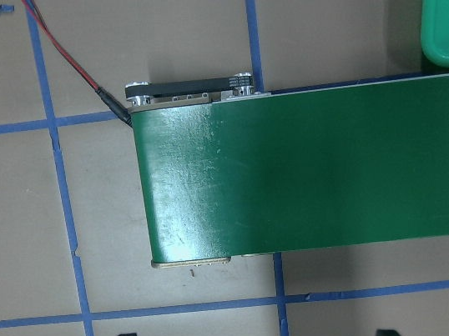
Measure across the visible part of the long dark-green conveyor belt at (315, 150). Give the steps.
Real size ≈ 14.6 cm
Opposite edges: (309, 91), (327, 246)
Size in pixels = √((327 − 309)² + (246 − 91)²) = 156 px
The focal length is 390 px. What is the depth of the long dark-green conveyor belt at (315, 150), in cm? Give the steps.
Distance from the camera = focal length × real size / size in pixels = 390 × 14.6 / 156 = 36.5 cm
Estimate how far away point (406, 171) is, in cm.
36.1
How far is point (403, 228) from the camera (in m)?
0.369
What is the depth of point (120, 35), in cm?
42.2
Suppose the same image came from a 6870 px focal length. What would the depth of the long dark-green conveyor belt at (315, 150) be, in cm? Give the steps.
Distance from the camera = focal length × real size / size in pixels = 6870 × 14.6 / 156 = 643.0 cm
